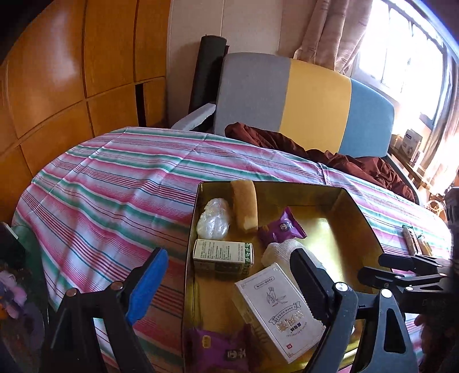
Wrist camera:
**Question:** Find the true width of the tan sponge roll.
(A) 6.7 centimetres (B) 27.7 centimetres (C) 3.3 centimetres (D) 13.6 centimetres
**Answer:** C

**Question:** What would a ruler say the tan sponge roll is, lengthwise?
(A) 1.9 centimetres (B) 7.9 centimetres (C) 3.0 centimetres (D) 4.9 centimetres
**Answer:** B

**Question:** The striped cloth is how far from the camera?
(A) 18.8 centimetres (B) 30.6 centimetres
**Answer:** B

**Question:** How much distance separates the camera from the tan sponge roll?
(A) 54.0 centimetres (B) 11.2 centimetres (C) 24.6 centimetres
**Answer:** C

